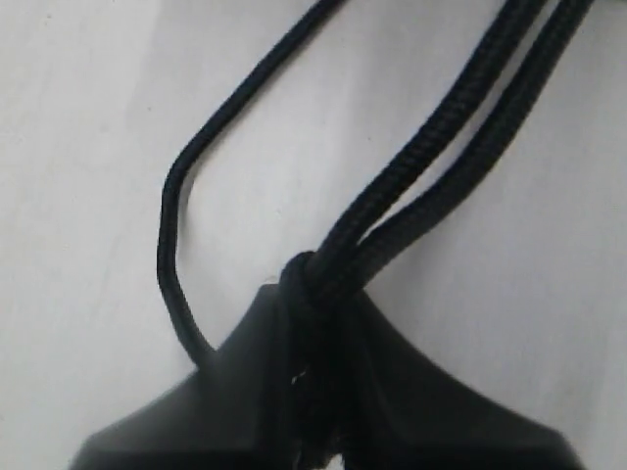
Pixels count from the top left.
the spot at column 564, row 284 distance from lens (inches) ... 8
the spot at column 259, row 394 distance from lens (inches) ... 3
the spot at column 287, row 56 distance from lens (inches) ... 9
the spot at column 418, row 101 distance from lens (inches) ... 9
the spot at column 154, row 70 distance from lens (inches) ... 9
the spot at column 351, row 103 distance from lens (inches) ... 9
